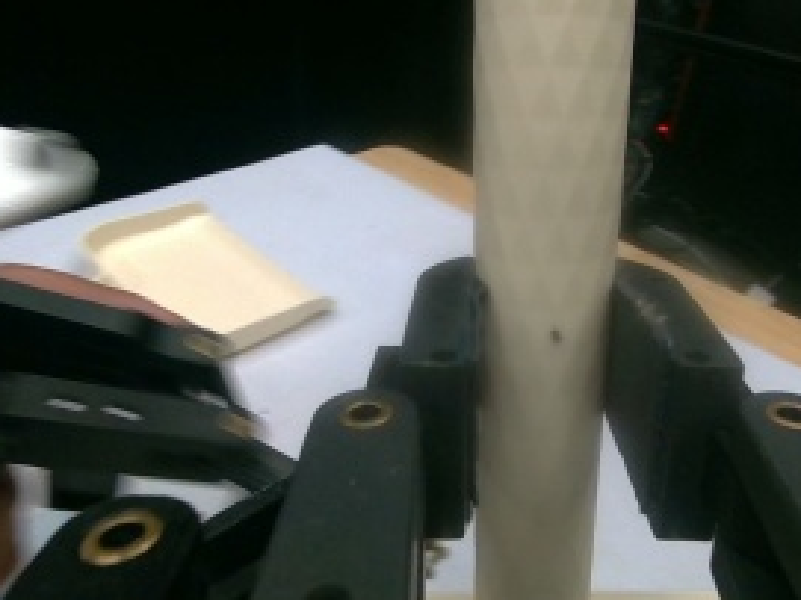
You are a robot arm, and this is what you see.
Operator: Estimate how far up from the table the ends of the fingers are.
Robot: 17.9 centimeters
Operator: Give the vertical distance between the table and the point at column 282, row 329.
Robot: 0.0 centimeters
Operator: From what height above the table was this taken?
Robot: 24.1 centimeters
